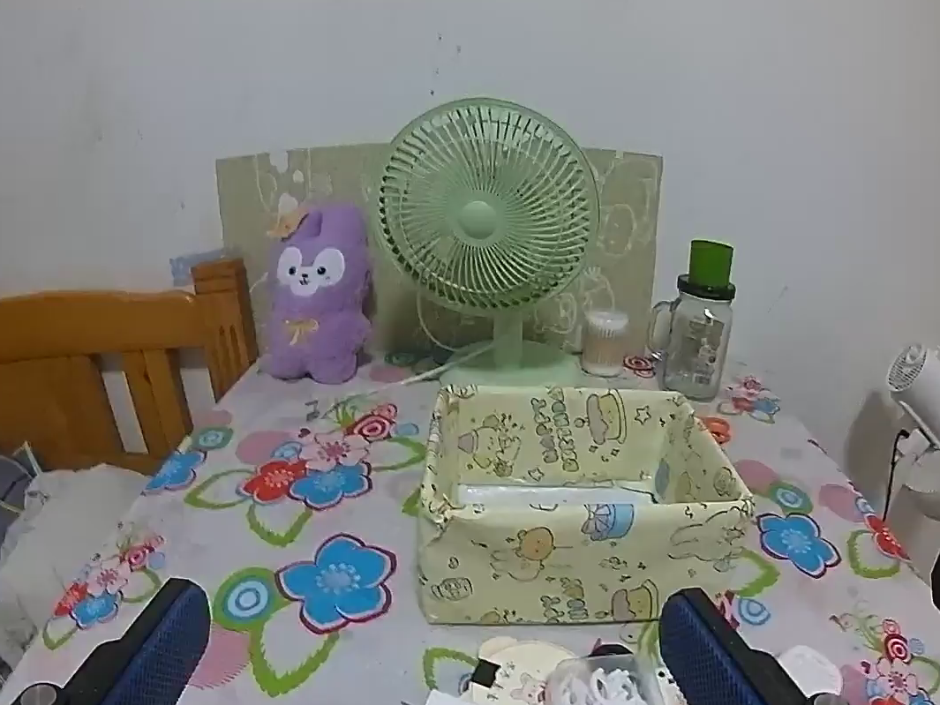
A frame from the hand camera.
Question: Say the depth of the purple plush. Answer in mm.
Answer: 626 mm

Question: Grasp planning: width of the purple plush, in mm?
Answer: 112 mm

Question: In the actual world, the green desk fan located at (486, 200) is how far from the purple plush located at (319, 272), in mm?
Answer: 256 mm

